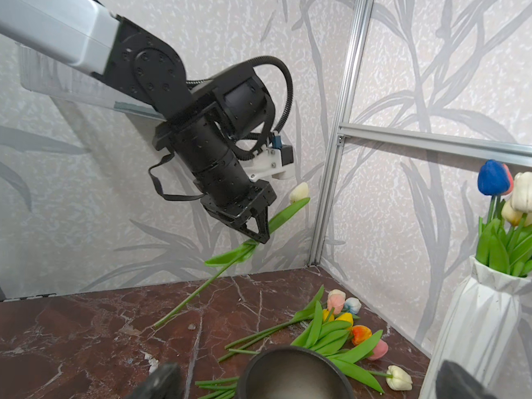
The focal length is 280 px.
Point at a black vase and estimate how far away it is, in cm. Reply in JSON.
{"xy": [295, 379], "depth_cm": 18.9}
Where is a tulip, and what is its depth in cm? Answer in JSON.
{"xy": [526, 200], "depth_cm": 30.8}
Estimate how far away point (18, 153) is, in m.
0.492
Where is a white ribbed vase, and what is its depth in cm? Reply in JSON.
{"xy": [483, 312], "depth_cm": 35.0}
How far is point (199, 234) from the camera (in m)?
0.705
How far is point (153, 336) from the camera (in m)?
0.465
